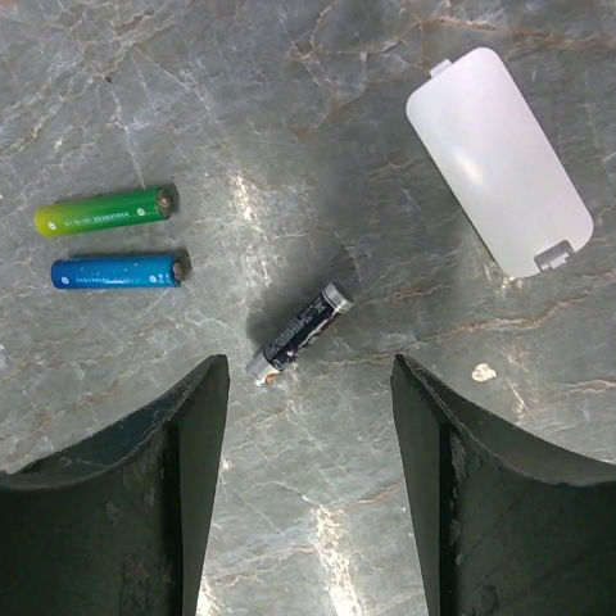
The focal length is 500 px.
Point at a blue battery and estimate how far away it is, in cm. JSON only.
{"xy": [134, 270], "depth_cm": 15.7}
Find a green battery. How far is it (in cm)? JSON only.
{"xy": [140, 205], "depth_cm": 15.0}
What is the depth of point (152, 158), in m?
0.155
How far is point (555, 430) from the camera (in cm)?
16.3
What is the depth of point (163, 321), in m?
0.172
